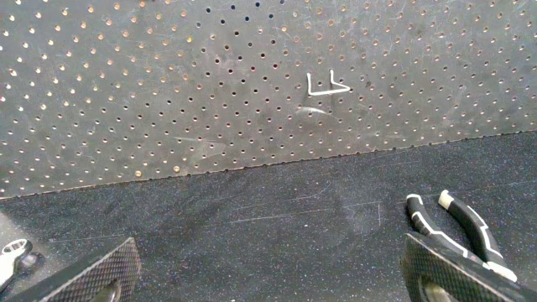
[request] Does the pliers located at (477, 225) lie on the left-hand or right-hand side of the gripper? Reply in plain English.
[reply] Relative to my fingers, the pliers located at (477, 225) are on my right.
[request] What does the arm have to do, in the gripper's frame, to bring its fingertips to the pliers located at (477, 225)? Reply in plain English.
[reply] In the end effector's frame, the offset from the fingertips to the pliers located at (477, 225) is 0.186 metres to the right, 0.094 metres down and 0.130 metres forward.
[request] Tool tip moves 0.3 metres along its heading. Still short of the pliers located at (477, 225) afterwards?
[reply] no
